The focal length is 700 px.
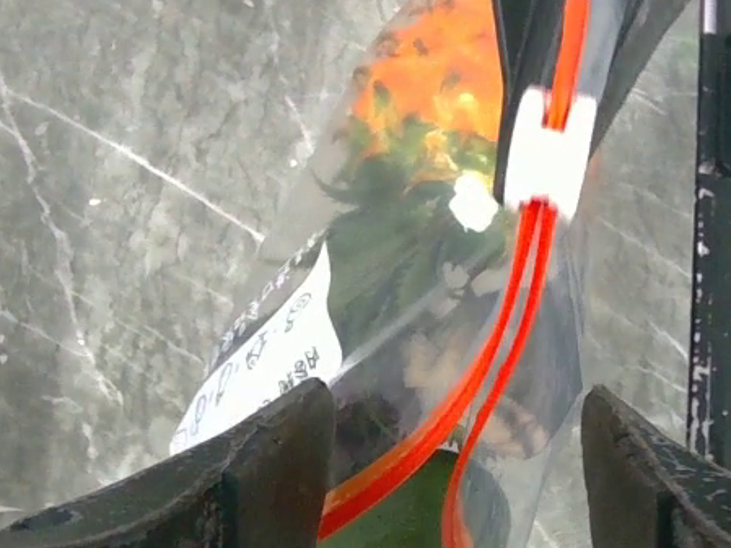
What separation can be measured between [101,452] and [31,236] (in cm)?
12.3

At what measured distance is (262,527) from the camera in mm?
103

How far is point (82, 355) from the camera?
37.9 centimetres

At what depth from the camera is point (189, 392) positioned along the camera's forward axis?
373 millimetres

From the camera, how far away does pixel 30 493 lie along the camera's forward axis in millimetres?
353

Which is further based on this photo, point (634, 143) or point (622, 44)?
point (634, 143)

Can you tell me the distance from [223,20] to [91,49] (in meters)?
0.08

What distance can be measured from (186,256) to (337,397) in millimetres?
262

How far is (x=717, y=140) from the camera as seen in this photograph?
1.452 ft

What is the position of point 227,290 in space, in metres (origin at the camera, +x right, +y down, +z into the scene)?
(-0.072, 0.009, 0.395)

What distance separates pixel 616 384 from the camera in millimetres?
382

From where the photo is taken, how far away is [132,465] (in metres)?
0.36

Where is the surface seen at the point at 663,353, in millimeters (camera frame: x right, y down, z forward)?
(175, 47, 390)

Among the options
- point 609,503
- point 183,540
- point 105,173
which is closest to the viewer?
point 183,540

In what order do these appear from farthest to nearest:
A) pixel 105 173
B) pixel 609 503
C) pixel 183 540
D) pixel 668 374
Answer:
pixel 105 173 > pixel 668 374 > pixel 609 503 > pixel 183 540

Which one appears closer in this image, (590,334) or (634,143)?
(590,334)

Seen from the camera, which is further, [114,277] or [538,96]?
[114,277]

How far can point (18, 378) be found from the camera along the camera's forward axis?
14.70 inches

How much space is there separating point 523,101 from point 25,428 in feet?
1.06

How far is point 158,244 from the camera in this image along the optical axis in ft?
1.32

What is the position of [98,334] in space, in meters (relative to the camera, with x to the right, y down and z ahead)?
(-0.133, 0.031, 0.383)

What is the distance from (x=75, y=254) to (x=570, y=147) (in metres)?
0.33

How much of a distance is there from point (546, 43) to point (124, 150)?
0.34 m
